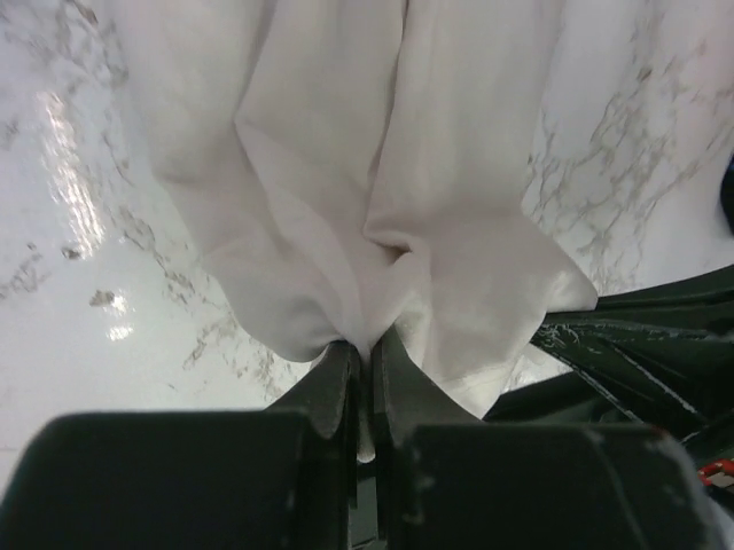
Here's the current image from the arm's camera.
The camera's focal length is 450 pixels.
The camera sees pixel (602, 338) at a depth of 19.4 centimeters.
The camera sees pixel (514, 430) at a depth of 3.3 centimeters.
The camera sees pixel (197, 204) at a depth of 20.1 centimeters.
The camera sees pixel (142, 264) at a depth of 21.3 centimeters.
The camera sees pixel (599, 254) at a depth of 33.2 centimeters.
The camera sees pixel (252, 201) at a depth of 20.3 centimeters.
